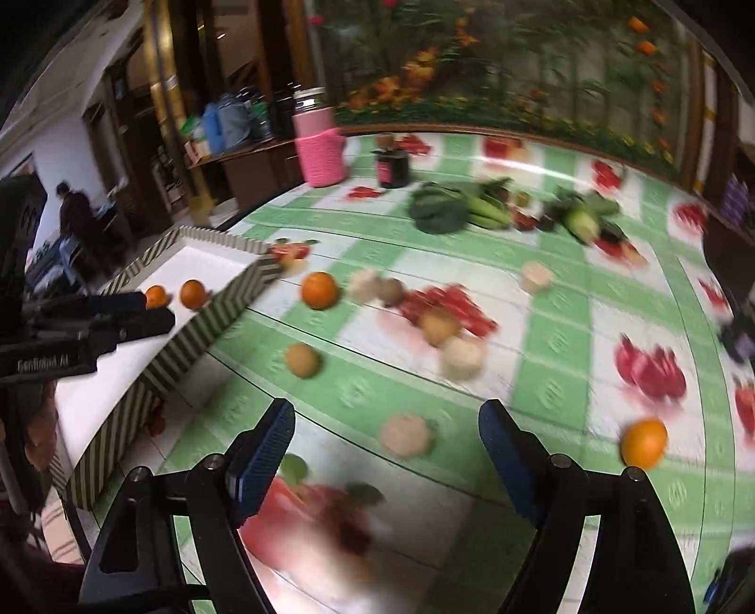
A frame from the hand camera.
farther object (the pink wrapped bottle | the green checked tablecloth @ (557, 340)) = pink wrapped bottle
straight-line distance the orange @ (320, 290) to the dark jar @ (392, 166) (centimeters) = 28.7
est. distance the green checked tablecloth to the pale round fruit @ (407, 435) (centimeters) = 14.2
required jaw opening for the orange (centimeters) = 3.3
